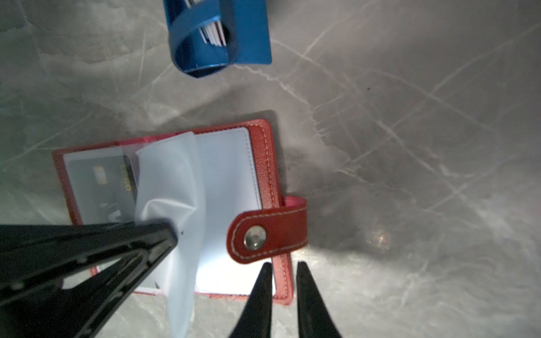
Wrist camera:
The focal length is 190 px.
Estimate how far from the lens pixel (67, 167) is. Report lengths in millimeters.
141 mm, roughly.
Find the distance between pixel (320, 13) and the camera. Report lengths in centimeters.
Roughly 8.8 cm from the viewpoint.
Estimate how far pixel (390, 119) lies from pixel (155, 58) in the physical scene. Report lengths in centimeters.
Looks like 13.2 cm.
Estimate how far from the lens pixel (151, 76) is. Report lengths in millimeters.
Approximately 112 mm.
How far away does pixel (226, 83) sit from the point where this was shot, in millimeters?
Its depth is about 103 mm.
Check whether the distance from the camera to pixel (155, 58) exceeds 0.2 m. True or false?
False
